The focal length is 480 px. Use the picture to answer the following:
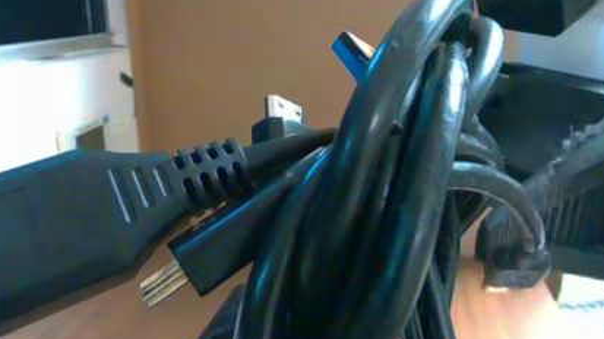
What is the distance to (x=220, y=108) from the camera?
937 mm

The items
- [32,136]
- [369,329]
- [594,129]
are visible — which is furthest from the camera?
[32,136]

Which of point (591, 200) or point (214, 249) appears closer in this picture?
point (214, 249)

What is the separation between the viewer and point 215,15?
2.861ft

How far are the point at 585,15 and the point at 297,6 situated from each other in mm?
684

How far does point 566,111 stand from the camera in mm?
195

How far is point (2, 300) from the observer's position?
7.6cm

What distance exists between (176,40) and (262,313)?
0.92 metres

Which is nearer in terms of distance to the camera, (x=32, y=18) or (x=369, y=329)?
(x=369, y=329)

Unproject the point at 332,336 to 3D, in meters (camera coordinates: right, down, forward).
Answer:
(0.004, 0.024, 0.068)

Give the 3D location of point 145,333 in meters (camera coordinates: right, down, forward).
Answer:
(-0.228, 0.238, 0.700)

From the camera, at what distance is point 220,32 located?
88.2 centimetres

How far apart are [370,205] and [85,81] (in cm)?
85.2

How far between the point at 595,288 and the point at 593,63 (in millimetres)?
2181

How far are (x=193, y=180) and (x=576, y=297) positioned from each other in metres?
2.34

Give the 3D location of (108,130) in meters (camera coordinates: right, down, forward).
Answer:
(-0.363, -0.073, 0.886)

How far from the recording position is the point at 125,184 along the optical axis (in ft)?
0.29

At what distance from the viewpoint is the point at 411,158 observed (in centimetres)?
7.3

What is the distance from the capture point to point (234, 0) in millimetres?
854

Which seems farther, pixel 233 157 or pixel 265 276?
pixel 233 157

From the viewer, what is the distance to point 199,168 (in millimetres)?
96

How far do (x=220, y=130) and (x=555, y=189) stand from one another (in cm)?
83.6

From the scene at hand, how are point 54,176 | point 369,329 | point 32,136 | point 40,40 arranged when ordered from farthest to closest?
point 40,40 → point 32,136 → point 54,176 → point 369,329
